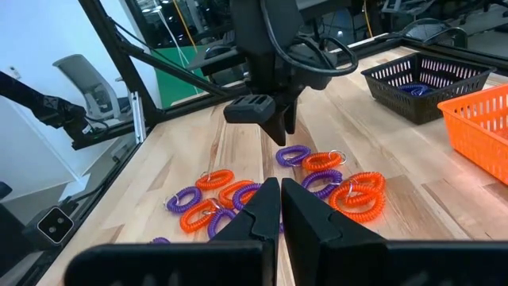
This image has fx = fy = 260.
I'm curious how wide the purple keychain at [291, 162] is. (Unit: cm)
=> My estimate is 4.9 cm.
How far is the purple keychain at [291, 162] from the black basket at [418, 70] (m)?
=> Best guess: 0.296 m.
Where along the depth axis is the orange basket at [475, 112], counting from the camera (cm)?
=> It's 29.4 cm away.
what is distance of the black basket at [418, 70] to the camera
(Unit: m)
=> Somewhere near 0.456 m.
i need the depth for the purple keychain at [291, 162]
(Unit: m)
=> The purple keychain at [291, 162] sits about 0.382 m away.
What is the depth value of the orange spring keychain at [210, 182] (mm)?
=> Roughly 404 mm.
